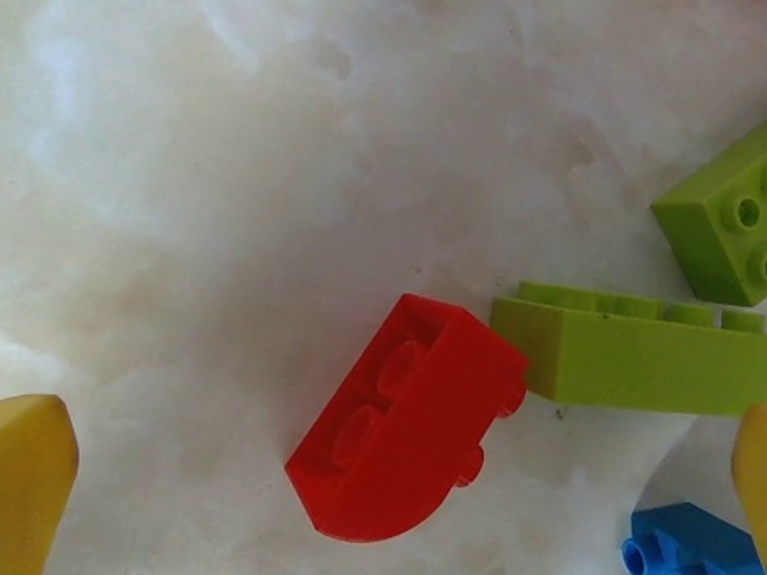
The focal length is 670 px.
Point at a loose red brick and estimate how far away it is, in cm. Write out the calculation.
Position in the image: (403, 412)
Edges: (334, 538), (482, 323)
Apparent span = √((482 - 334)² + (538 - 323)²) = 261 px
Real span ≈ 4.7 cm
Depth = focal length × real span / apparent span = 670 × 4.7 / 261 = 12.1 cm
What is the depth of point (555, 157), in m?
0.172
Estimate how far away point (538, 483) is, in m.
0.165
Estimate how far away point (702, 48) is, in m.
0.191
